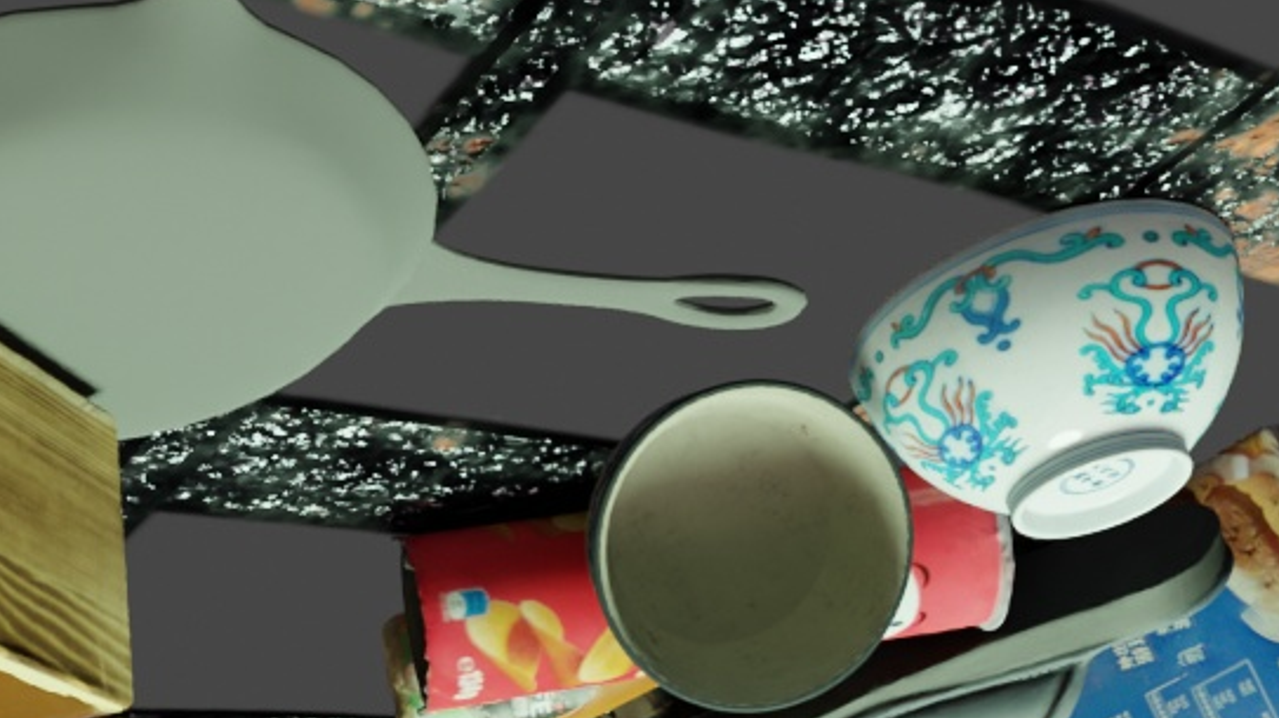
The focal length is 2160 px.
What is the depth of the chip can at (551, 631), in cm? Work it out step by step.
Opposite edges: (409, 643), (1012, 561)
True size across the view ~ 23.6 cm
Apparent size = sqrt((1012 - 409)**2 + (643 - 561)**2) = 609 px
Distance = focal length * true size / apparent size = 2160 * 23.6 / 609 = 83.7 cm
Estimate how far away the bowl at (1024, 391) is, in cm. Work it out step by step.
Opposite edges: (852, 364), (1238, 364)
True size across the view ~ 13.7 cm
Apparent size = 1238 - 852 = 386 px
Distance = focal length * true size / apparent size = 2160 * 13.7 / 386 = 76.7 cm
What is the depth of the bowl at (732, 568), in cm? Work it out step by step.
Opposite edges: (750, 380), (750, 714)
True size across the view ~ 11.9 cm
Apparent size = 714 - 380 = 334 px
Distance = focal length * true size / apparent size = 2160 * 11.9 / 334 = 77.0 cm
